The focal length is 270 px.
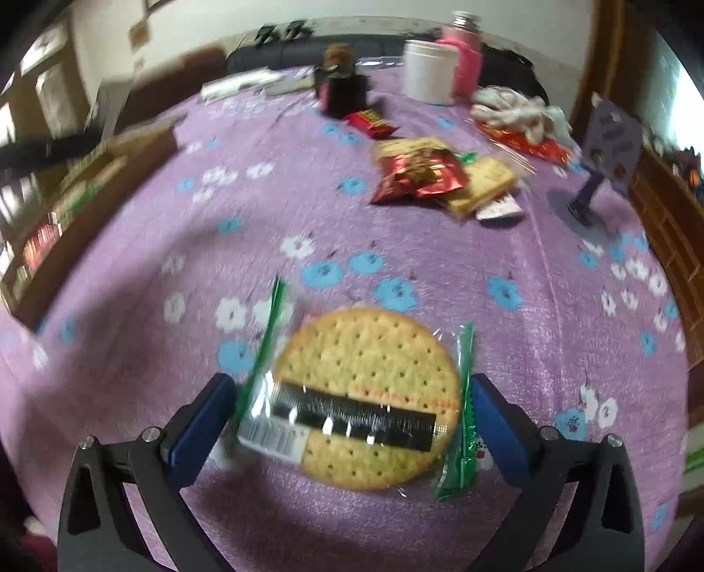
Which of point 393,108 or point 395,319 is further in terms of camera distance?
point 393,108

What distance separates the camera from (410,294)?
139mm

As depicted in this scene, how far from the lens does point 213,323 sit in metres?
0.131

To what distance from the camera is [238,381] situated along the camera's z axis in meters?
0.113

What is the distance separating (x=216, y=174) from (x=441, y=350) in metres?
0.245

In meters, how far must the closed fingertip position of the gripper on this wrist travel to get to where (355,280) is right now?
0.047

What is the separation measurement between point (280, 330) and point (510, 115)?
0.368 m

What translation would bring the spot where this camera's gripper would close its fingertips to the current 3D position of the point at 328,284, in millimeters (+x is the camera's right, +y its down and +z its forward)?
(-13, -43, 15)

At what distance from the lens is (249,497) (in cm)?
8.3

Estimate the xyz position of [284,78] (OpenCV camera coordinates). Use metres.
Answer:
(-0.155, -0.506, 0.464)

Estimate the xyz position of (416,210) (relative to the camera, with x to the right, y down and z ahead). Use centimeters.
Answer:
(4.5, -5.9, 17.8)

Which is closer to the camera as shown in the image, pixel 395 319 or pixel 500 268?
pixel 395 319

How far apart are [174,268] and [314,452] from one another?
0.146 meters

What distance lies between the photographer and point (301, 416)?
91 millimetres

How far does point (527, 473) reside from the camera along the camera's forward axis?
2.02 inches

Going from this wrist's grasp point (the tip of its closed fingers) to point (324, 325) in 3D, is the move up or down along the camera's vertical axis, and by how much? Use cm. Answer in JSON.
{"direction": "up", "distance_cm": 2.4}

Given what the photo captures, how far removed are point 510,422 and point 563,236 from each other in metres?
0.182

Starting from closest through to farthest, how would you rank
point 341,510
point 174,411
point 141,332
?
1. point 341,510
2. point 174,411
3. point 141,332

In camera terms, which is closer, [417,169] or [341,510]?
[341,510]

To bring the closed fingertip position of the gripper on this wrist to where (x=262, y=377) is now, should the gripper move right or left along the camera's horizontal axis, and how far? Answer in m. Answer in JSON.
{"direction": "left", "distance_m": 0.041}

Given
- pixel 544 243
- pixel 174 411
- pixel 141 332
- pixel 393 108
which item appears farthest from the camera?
pixel 393 108

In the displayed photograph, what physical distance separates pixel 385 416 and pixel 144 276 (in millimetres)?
178

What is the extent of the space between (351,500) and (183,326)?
0.122 metres

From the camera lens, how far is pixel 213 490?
0.083 metres

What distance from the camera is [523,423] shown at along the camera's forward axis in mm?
67

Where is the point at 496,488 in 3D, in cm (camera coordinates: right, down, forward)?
(6.3, 8.3, 8.2)

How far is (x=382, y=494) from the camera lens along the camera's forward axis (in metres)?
0.086
